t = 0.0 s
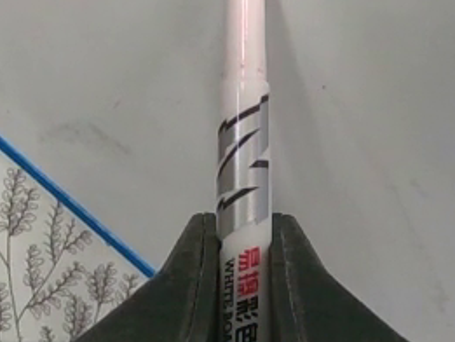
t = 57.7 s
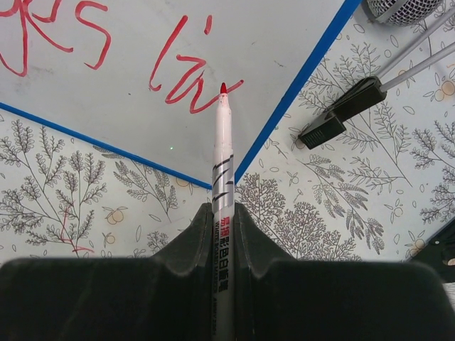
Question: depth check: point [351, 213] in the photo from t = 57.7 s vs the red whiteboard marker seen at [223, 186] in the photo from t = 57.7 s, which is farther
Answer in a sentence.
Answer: Point [351, 213] in the photo from t = 57.7 s lies farther out.

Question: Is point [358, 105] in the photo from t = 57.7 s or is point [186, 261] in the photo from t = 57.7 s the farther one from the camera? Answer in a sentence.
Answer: Point [358, 105] in the photo from t = 57.7 s is deeper.

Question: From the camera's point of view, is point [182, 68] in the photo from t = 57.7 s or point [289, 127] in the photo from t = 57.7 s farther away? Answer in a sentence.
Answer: I'd go with point [289, 127] in the photo from t = 57.7 s.

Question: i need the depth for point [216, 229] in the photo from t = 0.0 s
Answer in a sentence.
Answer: It's 12.6 centimetres away.

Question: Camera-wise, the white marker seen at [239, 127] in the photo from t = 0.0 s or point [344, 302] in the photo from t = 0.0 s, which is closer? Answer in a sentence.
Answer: The nearer one is point [344, 302] in the photo from t = 0.0 s.

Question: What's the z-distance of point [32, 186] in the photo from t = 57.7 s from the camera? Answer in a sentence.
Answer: The camera is 21.6 centimetres from point [32, 186] in the photo from t = 57.7 s.

